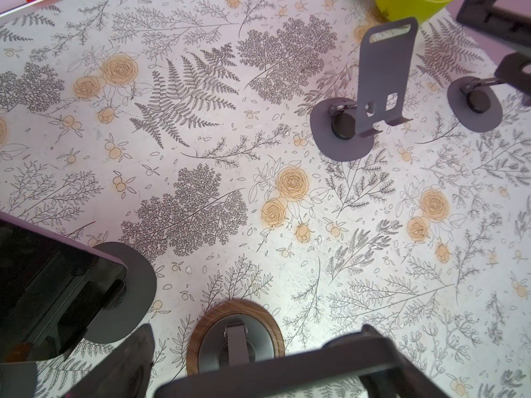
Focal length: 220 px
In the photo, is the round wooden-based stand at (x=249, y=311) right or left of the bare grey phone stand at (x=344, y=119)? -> left
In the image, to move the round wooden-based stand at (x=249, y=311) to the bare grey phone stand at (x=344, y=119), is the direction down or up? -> up
